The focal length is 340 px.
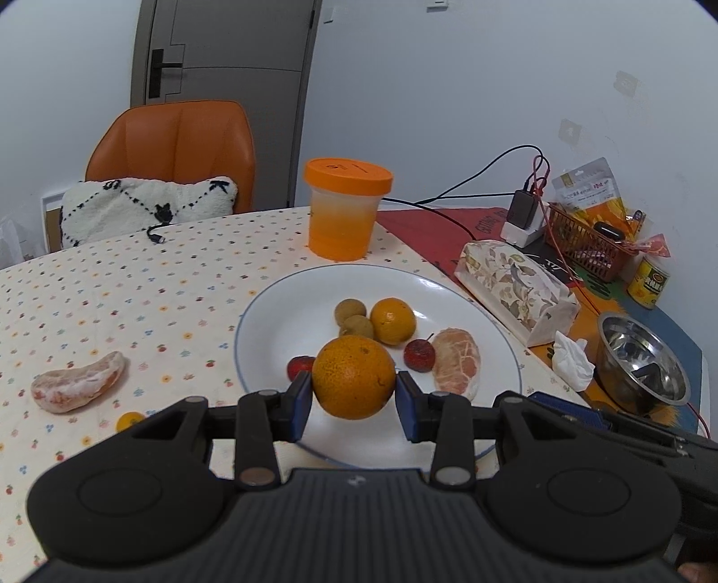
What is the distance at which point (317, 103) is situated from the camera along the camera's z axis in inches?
55.92

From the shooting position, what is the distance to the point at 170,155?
0.712 meters

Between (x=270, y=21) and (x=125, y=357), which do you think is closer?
(x=125, y=357)

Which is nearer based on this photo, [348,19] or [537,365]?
[537,365]

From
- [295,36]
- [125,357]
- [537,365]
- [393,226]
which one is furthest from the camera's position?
[295,36]

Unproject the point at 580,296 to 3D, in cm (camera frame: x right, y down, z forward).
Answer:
(35.2, -0.5, 43.9)

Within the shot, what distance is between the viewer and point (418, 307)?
0.299m

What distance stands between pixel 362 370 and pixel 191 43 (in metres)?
1.630

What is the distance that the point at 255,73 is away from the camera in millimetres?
1277

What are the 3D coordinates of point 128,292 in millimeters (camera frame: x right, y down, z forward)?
(-230, -8, 281)

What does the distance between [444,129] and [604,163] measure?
53.0cm

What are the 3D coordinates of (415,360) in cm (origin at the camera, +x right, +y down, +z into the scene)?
(4.5, 4.6, 24.9)

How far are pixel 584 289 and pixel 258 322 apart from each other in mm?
509

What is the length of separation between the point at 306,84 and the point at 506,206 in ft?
4.113

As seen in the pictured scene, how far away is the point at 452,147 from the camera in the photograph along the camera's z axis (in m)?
0.897

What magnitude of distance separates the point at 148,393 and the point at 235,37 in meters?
1.616

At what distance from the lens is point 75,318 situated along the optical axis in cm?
23.5

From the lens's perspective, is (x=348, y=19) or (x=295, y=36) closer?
(x=348, y=19)

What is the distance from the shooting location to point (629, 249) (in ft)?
1.532

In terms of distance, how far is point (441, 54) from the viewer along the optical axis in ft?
2.643

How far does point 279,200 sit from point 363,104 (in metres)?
0.788

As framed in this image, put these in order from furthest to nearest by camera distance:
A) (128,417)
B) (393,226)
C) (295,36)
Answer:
(295,36) → (393,226) → (128,417)

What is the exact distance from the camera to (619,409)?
0.825 feet
